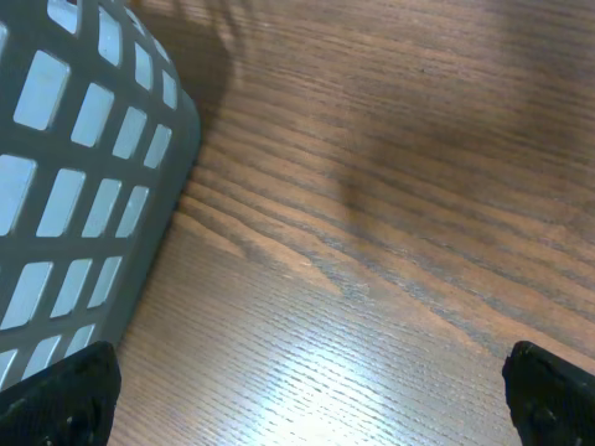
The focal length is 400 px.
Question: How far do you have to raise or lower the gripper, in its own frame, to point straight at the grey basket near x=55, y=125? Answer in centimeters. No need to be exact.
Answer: You'd move 5 centimeters up.

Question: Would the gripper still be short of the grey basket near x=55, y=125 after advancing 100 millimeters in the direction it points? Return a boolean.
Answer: false

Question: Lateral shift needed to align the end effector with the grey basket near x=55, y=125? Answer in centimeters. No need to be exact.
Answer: Around 8 centimeters to the left.

